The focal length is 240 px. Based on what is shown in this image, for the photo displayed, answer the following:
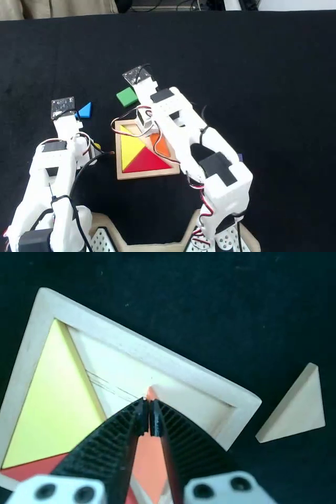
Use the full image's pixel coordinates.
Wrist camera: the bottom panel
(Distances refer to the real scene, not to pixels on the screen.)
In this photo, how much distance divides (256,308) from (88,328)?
81 mm

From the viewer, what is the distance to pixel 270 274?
0.357 feet

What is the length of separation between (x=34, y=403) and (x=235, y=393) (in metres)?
0.104

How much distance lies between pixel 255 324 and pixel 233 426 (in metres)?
0.054

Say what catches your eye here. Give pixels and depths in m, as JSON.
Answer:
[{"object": "orange triangle", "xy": [147, 459], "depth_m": 0.138}, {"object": "pale triangle", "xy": [294, 408], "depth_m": 0.123}]

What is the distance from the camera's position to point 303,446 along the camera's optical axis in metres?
0.138

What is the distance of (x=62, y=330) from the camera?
0.374 ft

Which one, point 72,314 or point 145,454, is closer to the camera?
point 72,314

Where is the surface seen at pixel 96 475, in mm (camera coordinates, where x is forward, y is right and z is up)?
(80, -23, -34)

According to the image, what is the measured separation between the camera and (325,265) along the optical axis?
0.107m

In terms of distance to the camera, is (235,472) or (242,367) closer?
(235,472)

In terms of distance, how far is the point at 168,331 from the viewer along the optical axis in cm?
11.8

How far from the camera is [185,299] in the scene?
11.3cm

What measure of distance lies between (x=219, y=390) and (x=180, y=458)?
0.048m

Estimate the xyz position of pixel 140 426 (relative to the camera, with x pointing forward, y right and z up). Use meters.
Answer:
(0.114, -0.012, -0.025)

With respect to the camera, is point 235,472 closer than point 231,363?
Yes

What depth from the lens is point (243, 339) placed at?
119 millimetres

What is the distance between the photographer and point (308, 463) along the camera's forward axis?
142mm
